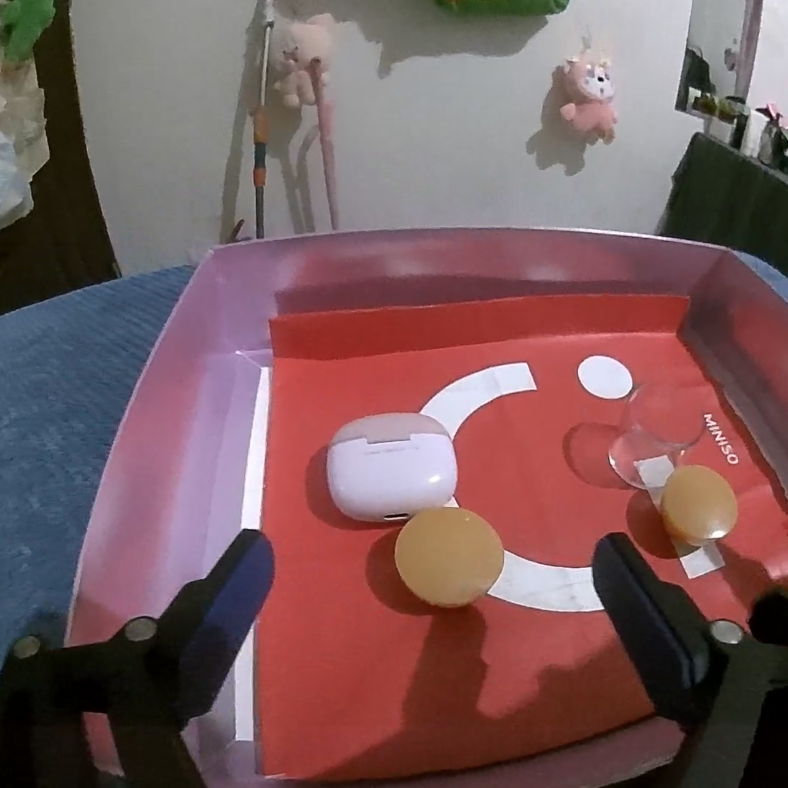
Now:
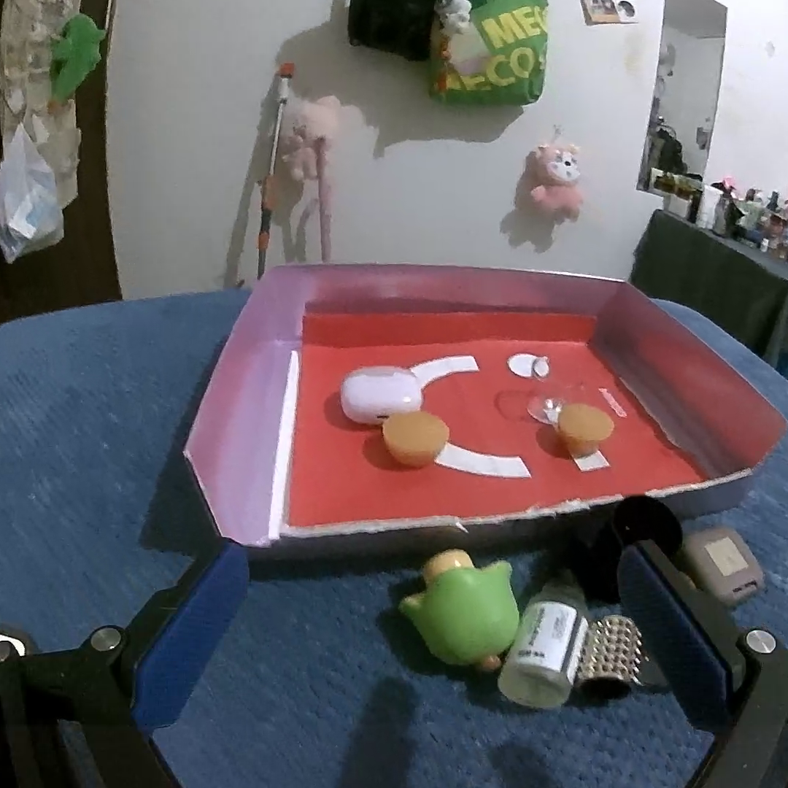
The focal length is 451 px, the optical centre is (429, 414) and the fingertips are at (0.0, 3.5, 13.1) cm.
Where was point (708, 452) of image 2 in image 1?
out of view
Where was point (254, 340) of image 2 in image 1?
[197, 356]
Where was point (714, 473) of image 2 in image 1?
out of view
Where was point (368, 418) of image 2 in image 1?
[373, 516]
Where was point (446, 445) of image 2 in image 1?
[497, 566]
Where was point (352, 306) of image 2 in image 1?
[346, 294]
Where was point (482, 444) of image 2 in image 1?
[550, 543]
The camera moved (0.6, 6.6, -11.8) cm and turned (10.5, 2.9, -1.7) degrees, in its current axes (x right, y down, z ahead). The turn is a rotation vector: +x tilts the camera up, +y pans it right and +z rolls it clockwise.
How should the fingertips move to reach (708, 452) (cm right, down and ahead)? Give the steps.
In image 1: out of view, so can't triangulate
Estimated depth ≈ 27.9 cm
Right of the camera ≈ 20.1 cm
Down from the camera ≈ 2.7 cm
Offset = (right, down, depth) - fingertips = (20.1, 2.7, 27.9) - (0.0, 3.5, 13.1) = (20.1, -0.8, 14.8) cm
Would closing now pinch that exact spot? no
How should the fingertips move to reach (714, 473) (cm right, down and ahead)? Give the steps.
In image 1: out of view, so can't triangulate
Estimated depth ≈ 25.9 cm
Right of the camera ≈ 19.3 cm
Down from the camera ≈ 4.0 cm
Offset = (right, down, depth) - fingertips = (19.3, 4.0, 25.9) - (0.0, 3.5, 13.1) = (19.3, 0.5, 12.8) cm
Would closing now pinch that exact spot? no
